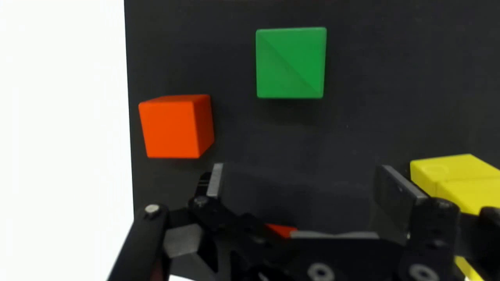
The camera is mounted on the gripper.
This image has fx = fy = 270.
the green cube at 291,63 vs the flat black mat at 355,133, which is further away The flat black mat
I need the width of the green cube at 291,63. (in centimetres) About 4.9 centimetres
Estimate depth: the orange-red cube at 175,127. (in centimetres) About 22.2 centimetres
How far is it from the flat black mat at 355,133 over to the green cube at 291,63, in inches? About 4.0 inches
